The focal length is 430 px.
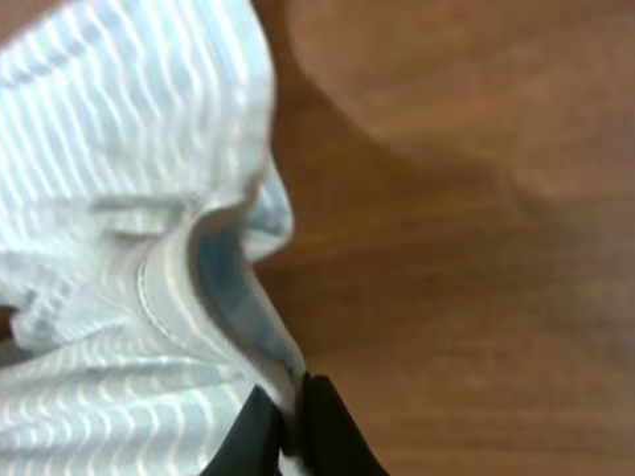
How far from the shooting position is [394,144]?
0.452 ft

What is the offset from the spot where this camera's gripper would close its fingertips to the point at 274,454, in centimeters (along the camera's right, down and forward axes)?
(-0.3, 0.0, -2.7)

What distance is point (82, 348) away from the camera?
20.2 cm

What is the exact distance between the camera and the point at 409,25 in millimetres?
126

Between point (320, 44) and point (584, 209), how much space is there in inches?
3.69

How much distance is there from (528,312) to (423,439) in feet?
0.216

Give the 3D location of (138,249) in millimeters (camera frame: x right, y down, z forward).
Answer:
(-76, 5, 178)

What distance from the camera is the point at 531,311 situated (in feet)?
0.463

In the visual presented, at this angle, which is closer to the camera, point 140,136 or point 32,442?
point 140,136

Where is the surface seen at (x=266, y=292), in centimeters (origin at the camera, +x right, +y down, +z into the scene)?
(-2.0, 2.1, 16.8)

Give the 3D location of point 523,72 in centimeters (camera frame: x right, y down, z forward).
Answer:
(5.8, -4.7, 12.2)

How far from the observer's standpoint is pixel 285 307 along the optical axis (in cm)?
16.8

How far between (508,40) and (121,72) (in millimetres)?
131

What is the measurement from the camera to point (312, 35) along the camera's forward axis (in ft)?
0.442

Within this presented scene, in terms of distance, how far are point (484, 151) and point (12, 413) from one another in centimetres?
25.9

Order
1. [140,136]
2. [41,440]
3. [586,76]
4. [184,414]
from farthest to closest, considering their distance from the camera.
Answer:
[41,440], [184,414], [140,136], [586,76]

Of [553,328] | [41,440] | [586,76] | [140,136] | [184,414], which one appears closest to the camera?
[586,76]

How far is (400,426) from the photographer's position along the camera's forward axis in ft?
0.554

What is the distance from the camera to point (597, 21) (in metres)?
0.114

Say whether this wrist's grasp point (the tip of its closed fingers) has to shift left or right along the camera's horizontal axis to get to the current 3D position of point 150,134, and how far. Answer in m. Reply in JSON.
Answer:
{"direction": "left", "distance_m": 0.061}

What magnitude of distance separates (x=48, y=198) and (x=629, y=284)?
0.221 metres

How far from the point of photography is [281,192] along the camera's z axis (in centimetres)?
15.4

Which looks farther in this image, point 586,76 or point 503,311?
point 503,311

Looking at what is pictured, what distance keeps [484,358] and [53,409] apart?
20.5 centimetres

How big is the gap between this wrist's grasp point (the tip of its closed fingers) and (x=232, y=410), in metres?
0.095

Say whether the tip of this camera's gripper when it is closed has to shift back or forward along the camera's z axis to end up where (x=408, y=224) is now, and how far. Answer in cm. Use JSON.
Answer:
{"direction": "forward", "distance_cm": 4.9}
